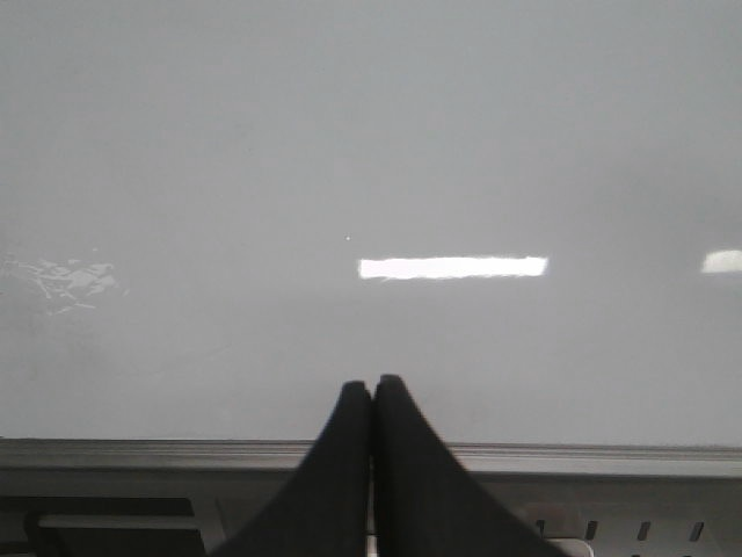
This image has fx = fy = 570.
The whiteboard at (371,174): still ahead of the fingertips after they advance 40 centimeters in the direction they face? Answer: No
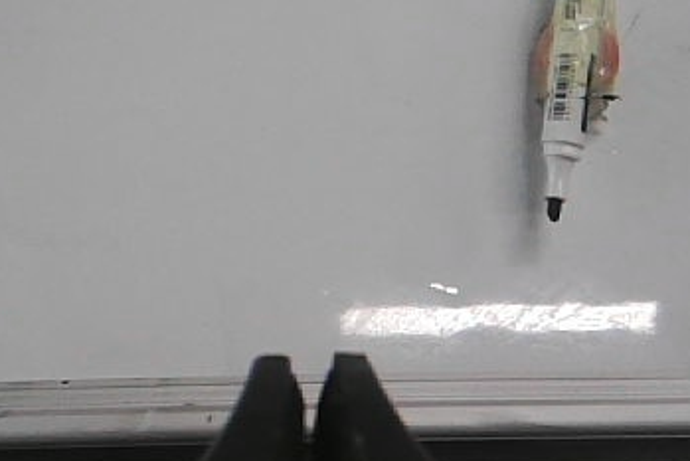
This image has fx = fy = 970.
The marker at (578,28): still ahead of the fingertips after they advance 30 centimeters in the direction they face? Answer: No
